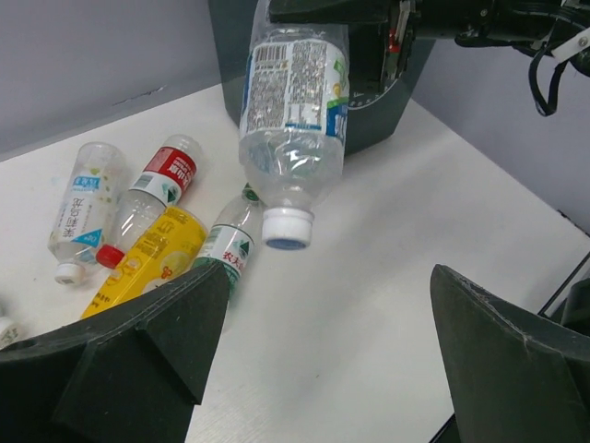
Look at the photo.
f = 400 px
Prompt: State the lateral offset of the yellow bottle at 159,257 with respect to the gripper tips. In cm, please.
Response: 21.9 cm left

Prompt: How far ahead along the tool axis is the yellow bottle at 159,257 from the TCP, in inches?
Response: approximately 7.7 in

